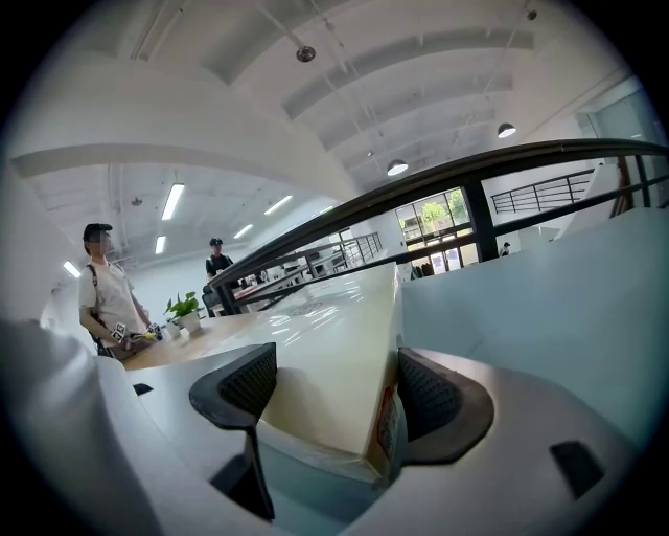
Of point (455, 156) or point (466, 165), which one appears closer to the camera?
point (466, 165)

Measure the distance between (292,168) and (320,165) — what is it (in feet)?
4.035

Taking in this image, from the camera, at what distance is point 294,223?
564.3 cm

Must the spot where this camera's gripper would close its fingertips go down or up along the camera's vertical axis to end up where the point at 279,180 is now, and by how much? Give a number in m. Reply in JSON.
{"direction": "up", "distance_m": 1.521}

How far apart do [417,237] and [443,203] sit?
197.9 cm

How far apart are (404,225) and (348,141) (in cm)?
423.9

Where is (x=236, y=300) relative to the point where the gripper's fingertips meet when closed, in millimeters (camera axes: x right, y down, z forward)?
(-725, 165, 952)

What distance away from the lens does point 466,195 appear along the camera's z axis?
0.405 metres

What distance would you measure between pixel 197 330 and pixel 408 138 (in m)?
6.110

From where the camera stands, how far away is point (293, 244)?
2.329 ft

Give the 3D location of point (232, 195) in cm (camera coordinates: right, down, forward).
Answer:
(-296.5, -219.4, 385.1)

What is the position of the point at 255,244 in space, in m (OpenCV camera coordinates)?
(-3.219, -1.087, 5.951)

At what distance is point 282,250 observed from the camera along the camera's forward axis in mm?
751

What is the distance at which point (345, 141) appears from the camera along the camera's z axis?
11.924 feet

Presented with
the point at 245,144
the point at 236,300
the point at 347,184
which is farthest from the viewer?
the point at 347,184

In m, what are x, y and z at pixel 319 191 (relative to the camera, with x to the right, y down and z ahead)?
(-0.362, -1.781, 3.291)

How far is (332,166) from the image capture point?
13.226 feet

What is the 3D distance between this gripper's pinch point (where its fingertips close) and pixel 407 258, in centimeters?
52.1

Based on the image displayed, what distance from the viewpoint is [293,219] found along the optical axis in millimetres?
5622

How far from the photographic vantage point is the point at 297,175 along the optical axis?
2.591 meters

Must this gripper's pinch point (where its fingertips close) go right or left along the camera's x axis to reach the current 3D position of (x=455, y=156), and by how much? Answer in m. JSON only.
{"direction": "right", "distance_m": 4.750}

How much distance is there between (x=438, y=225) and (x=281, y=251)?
7.560m

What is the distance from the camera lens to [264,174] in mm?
1965

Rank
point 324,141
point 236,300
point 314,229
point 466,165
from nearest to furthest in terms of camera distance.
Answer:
point 466,165 < point 314,229 < point 236,300 < point 324,141

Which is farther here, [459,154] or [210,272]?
[459,154]

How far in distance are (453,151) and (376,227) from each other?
4.414 m
